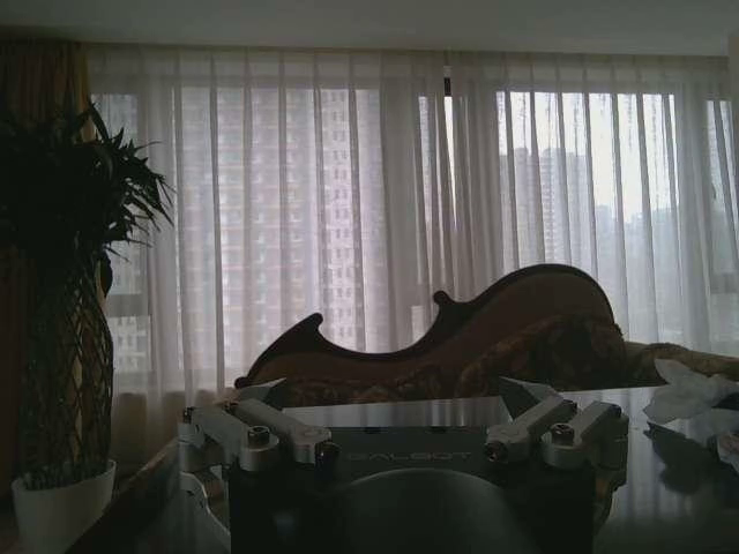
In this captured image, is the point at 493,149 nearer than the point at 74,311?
No

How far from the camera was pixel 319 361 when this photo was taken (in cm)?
187.6

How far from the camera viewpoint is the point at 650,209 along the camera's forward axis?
8.967 ft

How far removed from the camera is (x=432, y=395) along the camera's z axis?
5.642ft

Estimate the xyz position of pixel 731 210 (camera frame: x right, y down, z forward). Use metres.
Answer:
(2.253, -0.440, 2.788)

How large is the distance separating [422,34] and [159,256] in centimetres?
179.0

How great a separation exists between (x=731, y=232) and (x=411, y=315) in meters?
2.081

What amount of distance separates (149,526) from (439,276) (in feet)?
7.644

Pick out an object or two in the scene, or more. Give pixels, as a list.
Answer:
- curtained window (393,207)

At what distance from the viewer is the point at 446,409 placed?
70.2 cm

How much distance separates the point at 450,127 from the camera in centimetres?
264.3

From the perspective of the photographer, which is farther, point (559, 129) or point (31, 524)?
point (559, 129)

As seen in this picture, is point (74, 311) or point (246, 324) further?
point (246, 324)

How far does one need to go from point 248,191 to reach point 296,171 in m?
0.280

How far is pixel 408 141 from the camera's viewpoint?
2.586 meters

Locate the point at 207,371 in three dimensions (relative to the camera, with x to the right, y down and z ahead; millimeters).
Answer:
(-868, 481, 2433)

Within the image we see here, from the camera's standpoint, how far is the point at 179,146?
245.3 centimetres

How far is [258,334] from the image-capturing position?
97.12 inches
